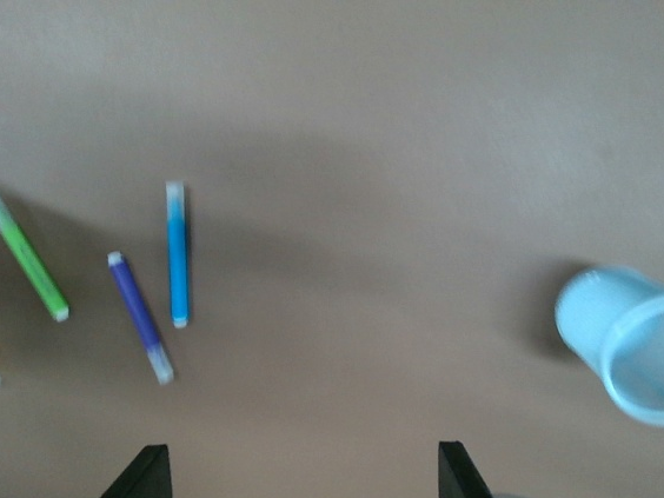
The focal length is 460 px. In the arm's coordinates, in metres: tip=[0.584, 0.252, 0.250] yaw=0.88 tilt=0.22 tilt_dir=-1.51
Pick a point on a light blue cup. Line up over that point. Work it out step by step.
Light blue cup: pixel (657, 347)
Going straight down, the gripper lands at: (365, 276)
Error right in the picture ≈ 0.236 m
Error up in the picture ≈ -0.047 m
Picture right, in the arm's axes = (cos(yaw), sin(yaw)) = (cos(0.88), sin(0.88)) = (0.637, 0.771)
Picture up, in the arm's axes = (-sin(yaw), cos(yaw)) = (-0.771, 0.637)
Move = error right × picture right + error up × picture up = 0.236 × (0.637, 0.771) + (-0.047) × (-0.771, 0.637) = (0.187, 0.152) m
Goal = tip + move = (0.584, 0.252) + (0.187, 0.152) = (0.771, 0.404) m
Length of the move = √(0.187² + 0.152²) = 0.241 m
Already lined up (within 0.02 m)? 0.241 ≥ 0.02, so no
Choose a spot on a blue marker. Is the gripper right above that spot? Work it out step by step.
Blue marker: pixel (121, 271)
Going straight down, the gripper lands at: (365, 276)
Error right in the picture ≈ -0.227 m
Error up in the picture ≈ 0.003 m
Picture right, in the arm's axes = (cos(yaw), sin(yaw)) = (cos(0.88), sin(0.88)) = (0.637, 0.771)
Picture up, in the arm's axes = (-sin(yaw), cos(yaw)) = (-0.771, 0.637)
Move = error right × picture right + error up × picture up = -0.227 × (0.637, 0.771) + 0.003 × (-0.771, 0.637) = (-0.147, -0.173) m
Goal = tip + move = (0.584, 0.252) + (-0.147, -0.173) = (0.437, 0.079) m
Length of the move = √((-0.147)² + (-0.173)²) = 0.227 m
Lined up (within 0.02 m)? 0.227 ≥ 0.02, so no
